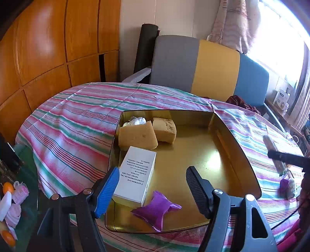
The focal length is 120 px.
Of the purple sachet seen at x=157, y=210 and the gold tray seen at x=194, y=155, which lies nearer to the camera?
purple sachet
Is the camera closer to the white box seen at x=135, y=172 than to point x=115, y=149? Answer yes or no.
Yes
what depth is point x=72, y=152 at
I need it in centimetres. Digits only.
25.4
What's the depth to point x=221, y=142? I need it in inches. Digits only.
11.6
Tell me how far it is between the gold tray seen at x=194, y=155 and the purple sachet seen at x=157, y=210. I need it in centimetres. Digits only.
16.5
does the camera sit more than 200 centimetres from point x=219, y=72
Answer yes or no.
No
